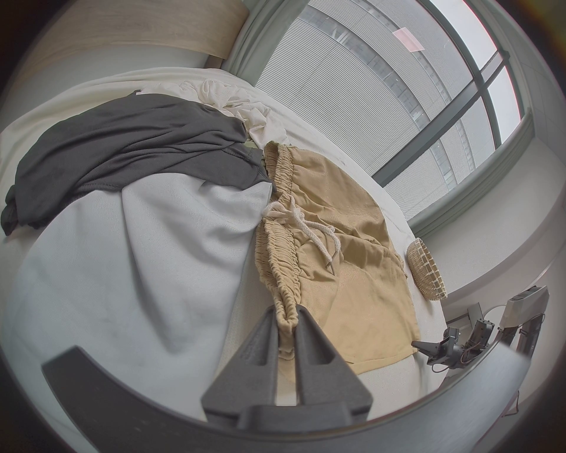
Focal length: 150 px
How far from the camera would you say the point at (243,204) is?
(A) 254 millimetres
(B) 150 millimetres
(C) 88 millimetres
(B) 150 millimetres
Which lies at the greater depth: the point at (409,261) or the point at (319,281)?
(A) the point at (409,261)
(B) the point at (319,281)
(A) the point at (409,261)
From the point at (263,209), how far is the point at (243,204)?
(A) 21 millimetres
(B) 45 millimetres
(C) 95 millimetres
(A) 21 millimetres
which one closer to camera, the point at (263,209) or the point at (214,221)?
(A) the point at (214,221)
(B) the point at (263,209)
(A) the point at (214,221)
